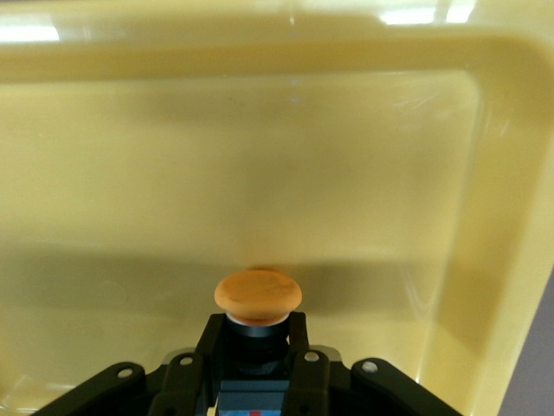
Q1. If I'm looking through this camera, how far away is the point near (258, 295)?
A1. 0.144 meters

Q2. In three-dimensional space, how far apart are pixel (10, 244) and the point near (258, 295)?
A2. 0.136 meters

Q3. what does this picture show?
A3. a view down into a yellow plastic tray, with black gripper parts and a rounded orange piece at the bottom of the frame.

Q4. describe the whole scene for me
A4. a shiny yellow tray with rounded corners fills most of the view, and its floor looks empty apart from some shadows and faint scuffs. black mechanical parts with metal fasteners come in from the bottom, around a smooth orange rounded piece in the middle. a bit of grey surface shows at the lower right.

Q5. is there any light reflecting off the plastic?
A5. yes, along the top edge

